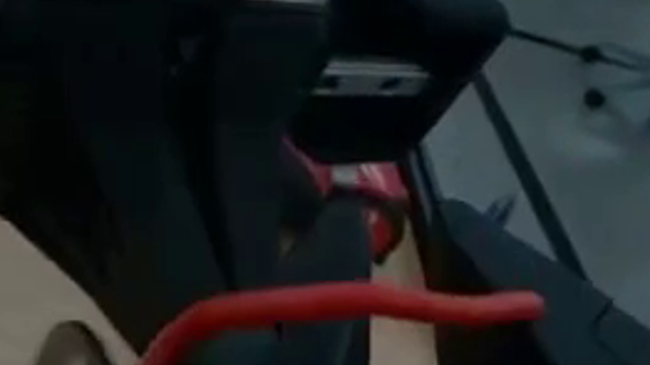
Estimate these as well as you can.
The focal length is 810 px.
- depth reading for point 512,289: 8 cm
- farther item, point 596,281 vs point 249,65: Point 596,281
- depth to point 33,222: 16 cm
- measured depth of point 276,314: 7 cm
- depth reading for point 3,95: 14 cm
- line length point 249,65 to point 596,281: 195 cm
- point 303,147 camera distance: 22 cm
